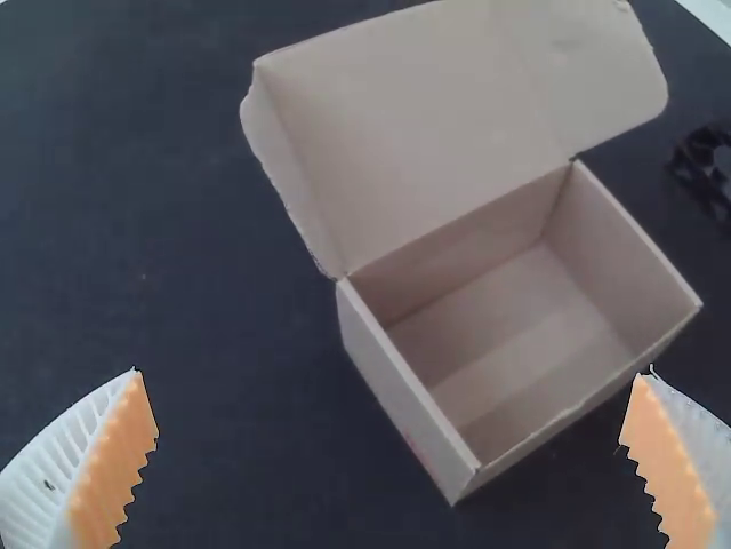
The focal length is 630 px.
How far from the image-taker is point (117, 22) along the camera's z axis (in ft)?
1.993

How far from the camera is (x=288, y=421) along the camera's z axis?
0.386 metres

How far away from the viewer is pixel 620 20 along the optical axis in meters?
0.322

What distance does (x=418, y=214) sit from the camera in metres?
0.351

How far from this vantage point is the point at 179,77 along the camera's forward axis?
0.551 meters

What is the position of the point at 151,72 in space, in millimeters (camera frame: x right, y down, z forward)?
(-243, -213, 555)

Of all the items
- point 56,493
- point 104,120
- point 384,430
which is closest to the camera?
point 56,493

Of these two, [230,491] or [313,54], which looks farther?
[230,491]

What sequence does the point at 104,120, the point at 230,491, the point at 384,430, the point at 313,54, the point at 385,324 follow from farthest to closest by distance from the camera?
the point at 104,120 > the point at 385,324 > the point at 384,430 > the point at 230,491 > the point at 313,54

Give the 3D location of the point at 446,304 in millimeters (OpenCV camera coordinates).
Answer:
(35, 13, 432)

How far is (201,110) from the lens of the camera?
52.6 centimetres

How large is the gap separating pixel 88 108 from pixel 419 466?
1.489ft

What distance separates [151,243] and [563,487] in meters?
0.344

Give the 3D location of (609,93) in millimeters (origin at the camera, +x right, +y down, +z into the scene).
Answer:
(130, -116, 345)

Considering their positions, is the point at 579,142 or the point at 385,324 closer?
the point at 579,142

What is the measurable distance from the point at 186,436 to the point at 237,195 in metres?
0.196

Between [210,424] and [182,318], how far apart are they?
8.2 centimetres

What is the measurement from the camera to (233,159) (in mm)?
496

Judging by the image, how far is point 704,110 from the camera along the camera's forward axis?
565 mm

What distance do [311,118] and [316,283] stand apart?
142mm

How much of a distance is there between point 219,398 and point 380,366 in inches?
4.71

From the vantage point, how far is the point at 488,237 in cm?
40.3

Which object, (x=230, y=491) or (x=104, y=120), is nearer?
(x=230, y=491)
